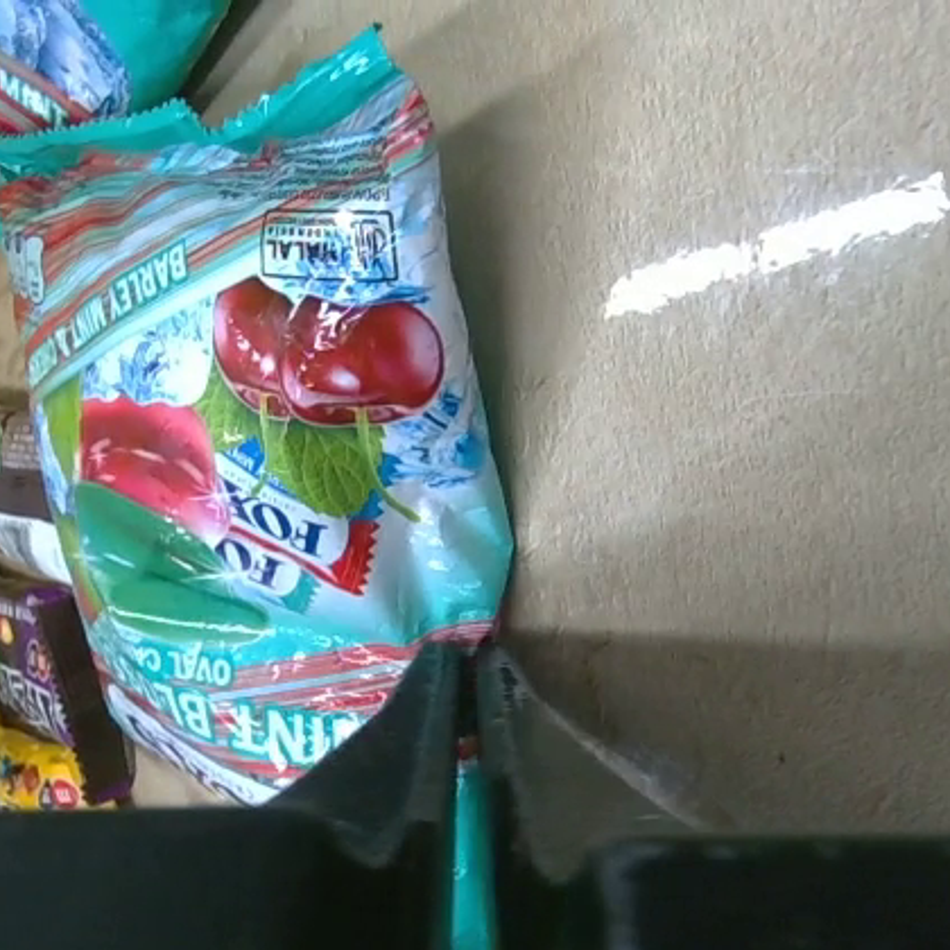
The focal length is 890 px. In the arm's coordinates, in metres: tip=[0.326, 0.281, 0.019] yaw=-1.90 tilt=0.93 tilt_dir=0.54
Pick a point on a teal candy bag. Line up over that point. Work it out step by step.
Teal candy bag: at (23, 66)
Spot straight below the gripper: (496, 652)
Error right in the image ≈ -0.095 m
Error up in the image ≈ 0.099 m
Image right, in the arm's axes = (cos(yaw), sin(yaw)) = (cos(-1.90), sin(-1.90)) = (-0.323, -0.946)
Image up, in the arm's axes = (-sin(yaw), cos(yaw)) = (0.946, -0.323)
Move = error right · image right + error up · image up = -0.095 · (-0.323, -0.946) + 0.099 · (0.946, -0.323) = (0.124, 0.058) m
Target = tip + move = (0.326, 0.281) + (0.124, 0.058) = (0.450, 0.339) m
Length of the move = √(0.124² + 0.058²) = 0.137 m
Already lined up (within 0.02 m)? 0.137 ≥ 0.02, so no
